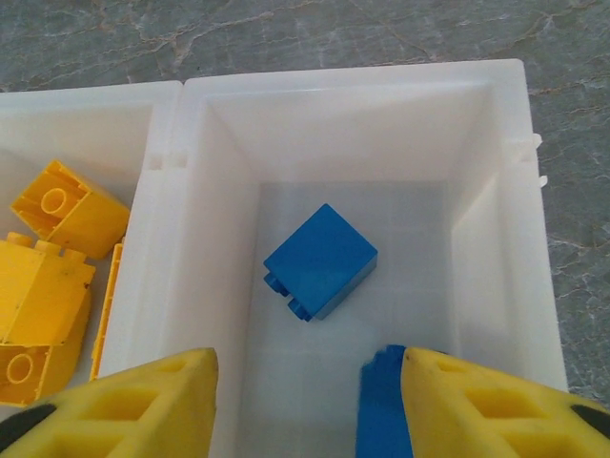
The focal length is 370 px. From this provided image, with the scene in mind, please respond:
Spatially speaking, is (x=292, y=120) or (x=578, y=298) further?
(x=578, y=298)

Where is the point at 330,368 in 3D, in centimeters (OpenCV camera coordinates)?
(1.0, 6.7, 17.5)

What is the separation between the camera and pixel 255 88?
134 mm

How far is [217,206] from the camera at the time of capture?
0.15 meters

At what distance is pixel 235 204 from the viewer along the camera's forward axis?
16.8 centimetres

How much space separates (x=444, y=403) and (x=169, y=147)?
115 millimetres

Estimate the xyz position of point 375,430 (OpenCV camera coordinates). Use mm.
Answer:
(24, 74, 134)

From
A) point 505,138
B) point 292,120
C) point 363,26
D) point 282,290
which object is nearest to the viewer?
point 505,138

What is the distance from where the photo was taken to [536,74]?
20.5 cm

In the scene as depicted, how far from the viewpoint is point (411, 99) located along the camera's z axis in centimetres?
12.9

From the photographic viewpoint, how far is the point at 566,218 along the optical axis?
180 mm

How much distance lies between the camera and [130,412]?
0.237ft

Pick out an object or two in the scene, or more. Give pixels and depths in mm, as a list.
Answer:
- blue bin (477, 219): 139 mm

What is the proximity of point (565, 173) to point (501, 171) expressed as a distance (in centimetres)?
10.1

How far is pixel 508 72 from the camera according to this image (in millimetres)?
120

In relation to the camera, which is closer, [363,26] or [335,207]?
[335,207]

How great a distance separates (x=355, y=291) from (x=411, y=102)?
93mm

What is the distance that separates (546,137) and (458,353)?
0.399 ft
